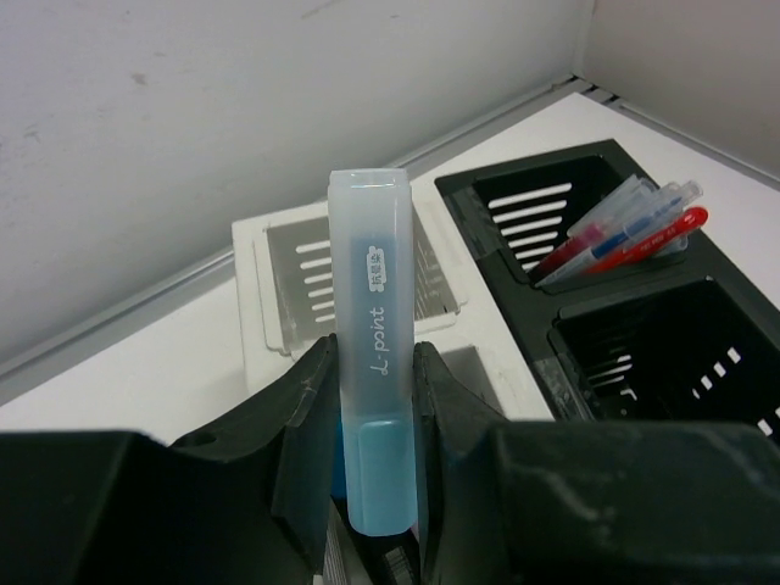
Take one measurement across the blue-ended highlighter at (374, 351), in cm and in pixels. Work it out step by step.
Actual size ~ 11.2 cm
Edge pixels: (368, 169), (382, 536)
Size in pixels = sqrt((382 - 368)**2 + (536 - 169)**2) = 367 px
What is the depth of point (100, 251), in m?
0.38
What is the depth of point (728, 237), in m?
0.39
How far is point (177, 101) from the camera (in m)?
0.35
